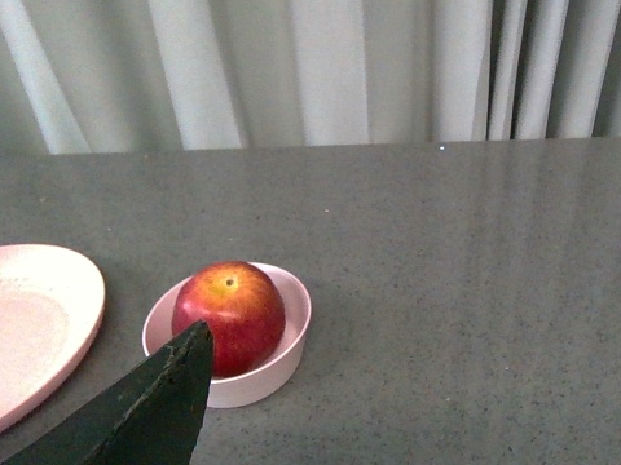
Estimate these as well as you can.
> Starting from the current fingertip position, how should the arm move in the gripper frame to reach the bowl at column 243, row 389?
left by 4.1 inches, down by 8.2 inches, forward by 6.8 inches
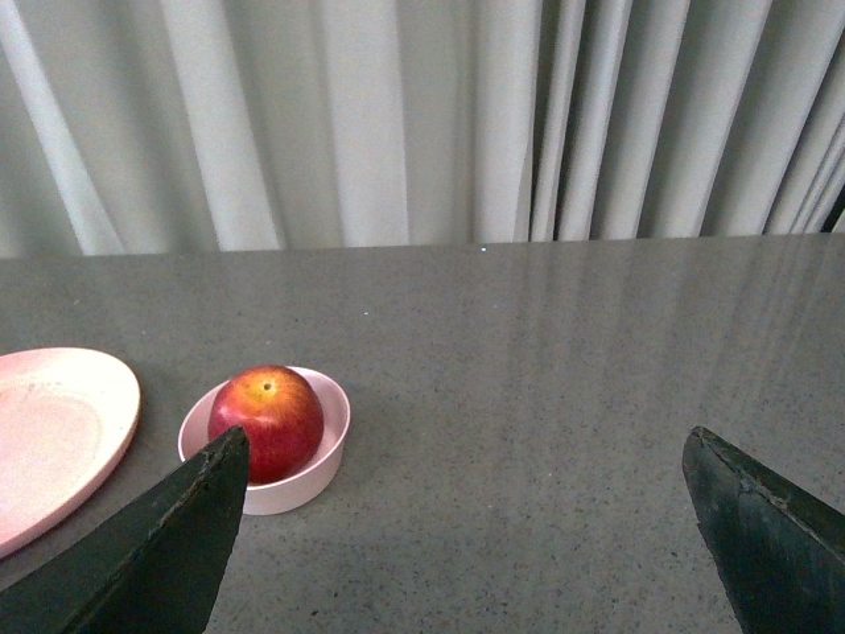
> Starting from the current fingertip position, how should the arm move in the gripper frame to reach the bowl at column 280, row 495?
left by 4.1 inches, down by 8.2 inches, forward by 6.8 inches
